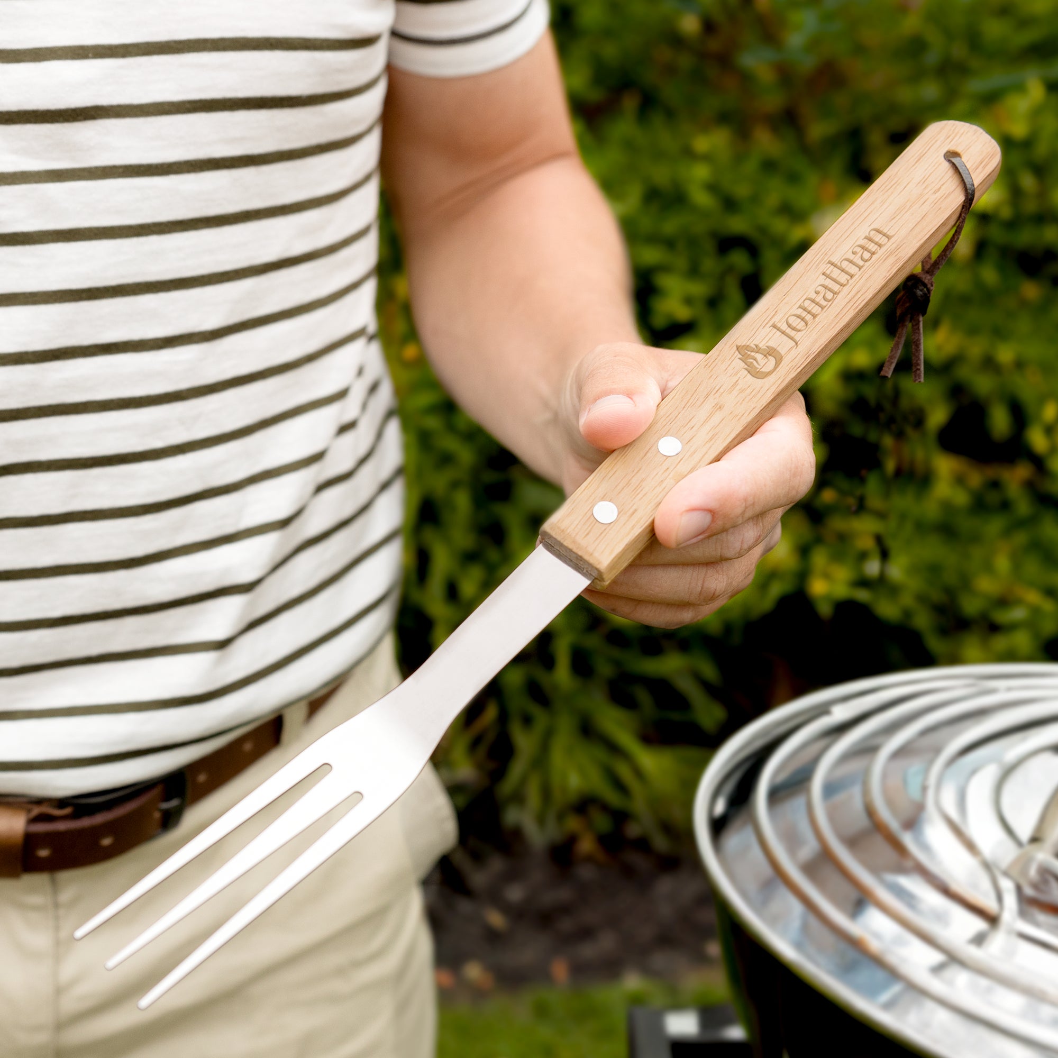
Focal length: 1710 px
State how much farther from the camera point (x=359, y=871) is than the wooden fork handle @ (x=772, y=347). About 15.4 centimeters further away.
Camera distance of the barbecue fork? About 50.4 centimeters from the camera.
Tell me which of point (x=1, y=831) and the polished metal blade is more distant from the lens. Point (x=1, y=831) is more distant.
Please tell me the depth of the leather cord loop as seen from the camera. Depth: 54.3 centimeters.
how much deeper in the frame is point (x=84, y=860) than point (x=536, y=588) Roughly 8.8 centimeters.
